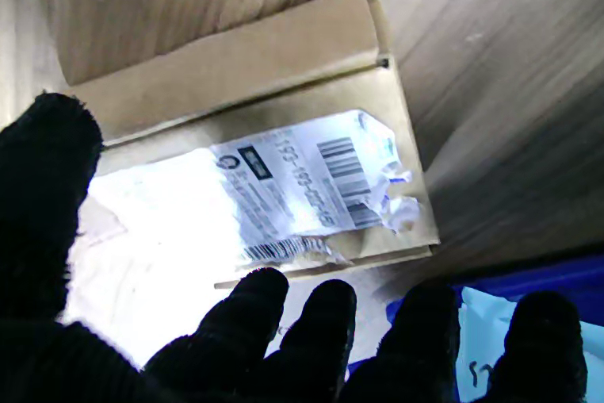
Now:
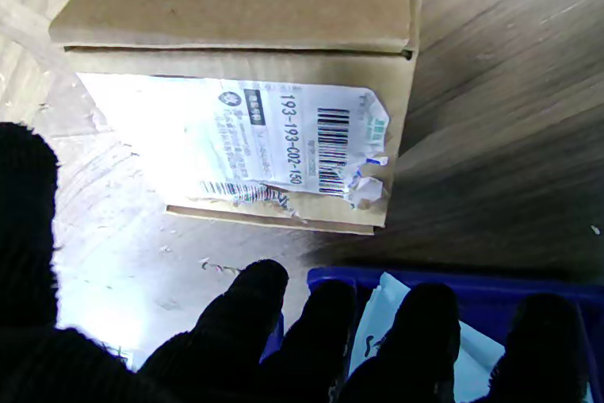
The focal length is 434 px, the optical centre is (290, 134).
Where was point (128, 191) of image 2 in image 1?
[177, 279]
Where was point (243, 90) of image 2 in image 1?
[237, 149]
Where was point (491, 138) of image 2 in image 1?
[517, 116]
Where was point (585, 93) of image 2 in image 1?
[599, 38]
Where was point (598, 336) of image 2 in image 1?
out of view
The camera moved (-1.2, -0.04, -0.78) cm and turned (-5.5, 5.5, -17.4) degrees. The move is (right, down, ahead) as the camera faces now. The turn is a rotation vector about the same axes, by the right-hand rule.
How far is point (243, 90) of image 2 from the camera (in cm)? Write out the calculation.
In image 1: (237, 149)
Lens distortion: small
Corrected for the turn = (237, 149) rotated by (5.5, -5.5, 17.4) degrees = (199, 85)
Shift in x = 199 − 243 = -44 px
Pixels from centre = 199 − 290 = -91 px
Depth = (focal length × move right − pixels from centre × move ahead) / shift = (434 × (-1.2) − (-91) × (-0.78)) / (-44) = (-520.8 − 70.98) / (-44) = -591.78 / (-44) = 13.4 cm
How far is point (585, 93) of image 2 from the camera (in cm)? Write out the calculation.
In image 1: (599, 38)
Lens distortion: small
Corrected for the turn = (599, 38) rotated by (5.5, -5.5, 17.4) degrees = (564, 89)
Shift in x = 564 − 585 = -21 px
Pixels from centre = 564 − 290 = 274 px
Depth = (focal length × move right − pixels from centre × move ahead) / shift = (434 × (-1.2) − 274 × (-0.78)) / (-21) = (-520.8 − (-213.72)) / (-21) = -307.08 / (-21) = 14.6 cm
